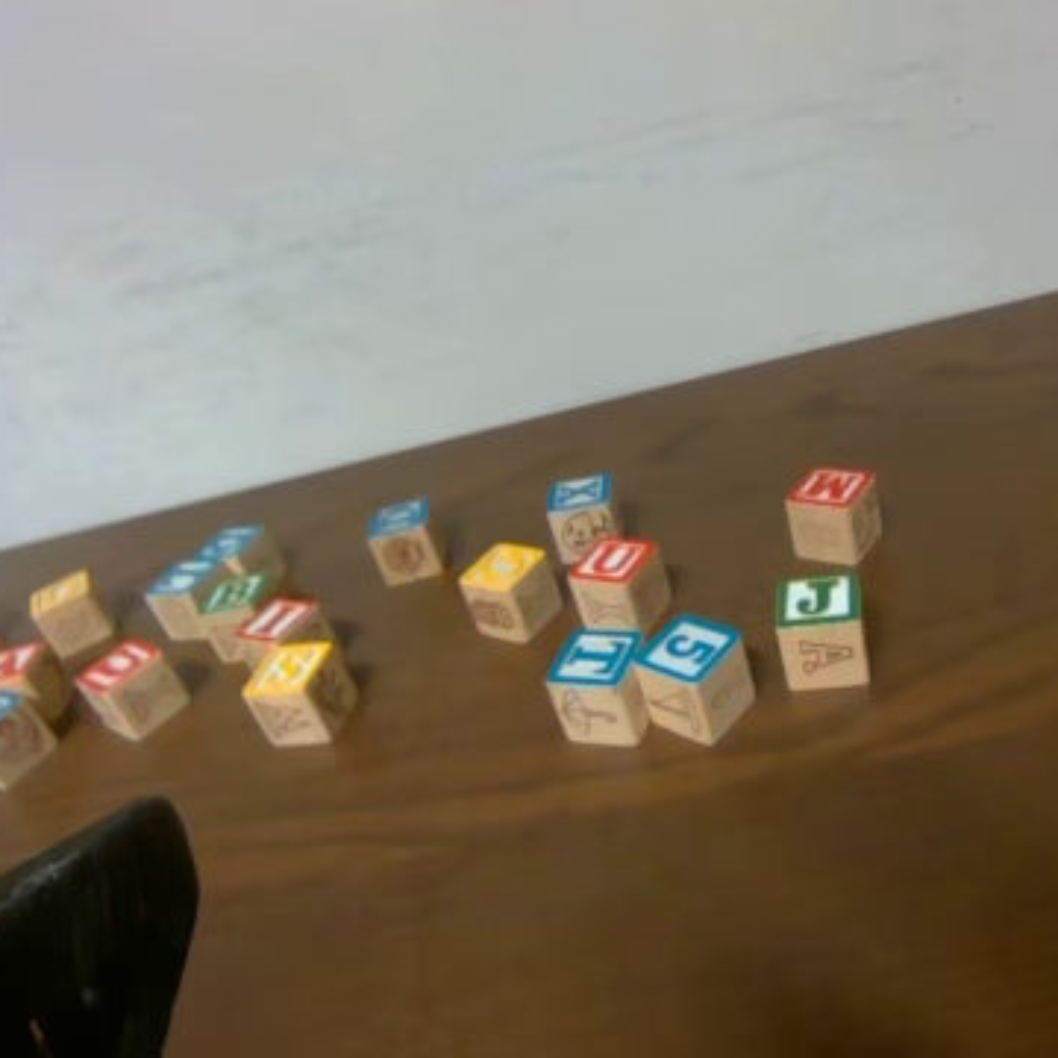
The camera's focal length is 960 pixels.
<question>What's the range from the camera to the block at (695, 659) (inches)?</question>
<answer>13.2 inches</answer>
<question>Please work out how wide the block at (695, 659) is. [inches]</question>
<answer>1.8 inches</answer>
